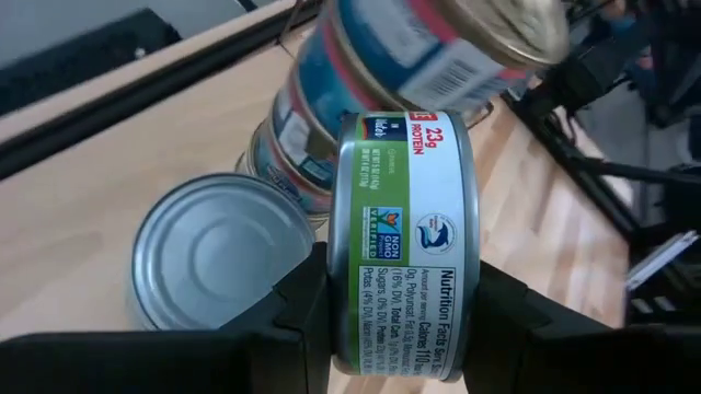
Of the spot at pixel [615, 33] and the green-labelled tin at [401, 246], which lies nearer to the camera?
green-labelled tin at [401, 246]
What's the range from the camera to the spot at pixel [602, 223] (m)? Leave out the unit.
0.719
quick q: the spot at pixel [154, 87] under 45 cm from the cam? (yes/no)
yes
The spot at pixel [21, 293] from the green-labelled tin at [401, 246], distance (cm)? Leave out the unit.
25.2
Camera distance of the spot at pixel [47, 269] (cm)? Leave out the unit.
22.0
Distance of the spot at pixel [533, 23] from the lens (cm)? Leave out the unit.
12.6
